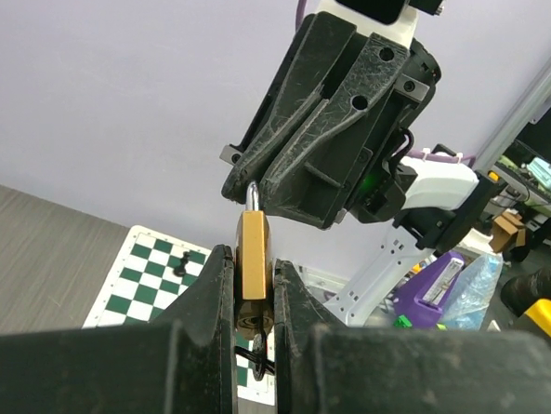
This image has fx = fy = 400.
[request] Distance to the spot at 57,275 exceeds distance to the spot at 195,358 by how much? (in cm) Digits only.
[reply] 63.2
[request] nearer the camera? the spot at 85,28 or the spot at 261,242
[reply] spot at 261,242
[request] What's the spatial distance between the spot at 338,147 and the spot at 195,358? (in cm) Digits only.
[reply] 17.3
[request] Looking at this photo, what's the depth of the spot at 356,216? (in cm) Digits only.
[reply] 33.7
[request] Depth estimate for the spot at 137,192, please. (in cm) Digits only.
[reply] 86.1
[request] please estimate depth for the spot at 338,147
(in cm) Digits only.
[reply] 20.5
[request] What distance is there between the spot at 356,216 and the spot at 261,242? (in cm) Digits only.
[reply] 22.1
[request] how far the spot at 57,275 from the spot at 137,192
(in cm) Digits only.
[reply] 24.9
